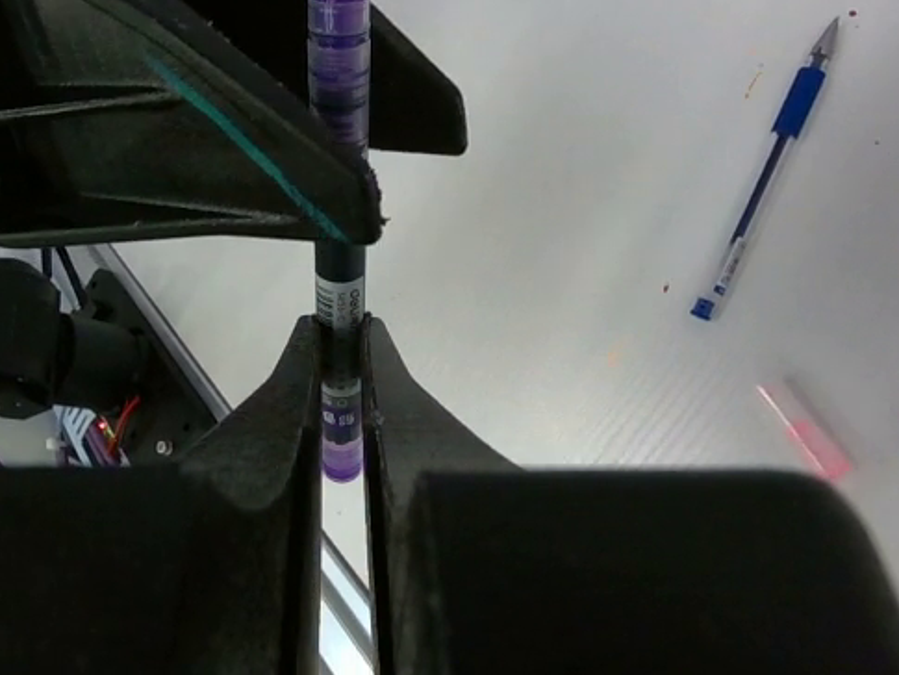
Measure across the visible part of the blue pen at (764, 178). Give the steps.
Actual span ≈ 13.7 cm
Edge pixels: (702, 318), (835, 19)
Span in pixels = √((835 − 702)² + (318 − 19)²) = 327 px
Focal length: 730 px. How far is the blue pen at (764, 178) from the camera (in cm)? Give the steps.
Distance from the camera = focal length × actual span / span in pixels = 730 × 13.7 / 327 = 30.6 cm
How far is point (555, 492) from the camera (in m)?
0.035
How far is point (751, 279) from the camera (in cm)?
29.4
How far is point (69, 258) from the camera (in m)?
0.612
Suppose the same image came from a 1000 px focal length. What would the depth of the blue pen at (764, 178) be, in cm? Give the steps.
Distance from the camera = focal length × actual span / span in pixels = 1000 × 13.7 / 327 = 41.9 cm
